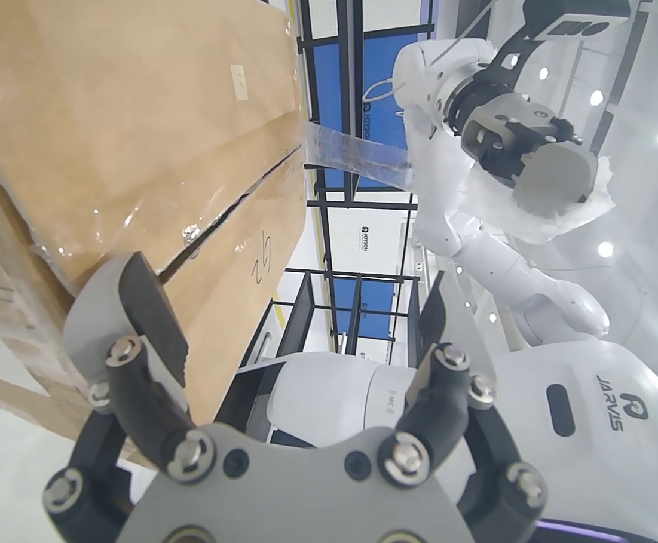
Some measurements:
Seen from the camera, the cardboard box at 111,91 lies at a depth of 8 cm.
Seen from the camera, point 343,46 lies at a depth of 72 cm.
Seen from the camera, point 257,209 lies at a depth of 23 cm.
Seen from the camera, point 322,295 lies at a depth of 369 cm.
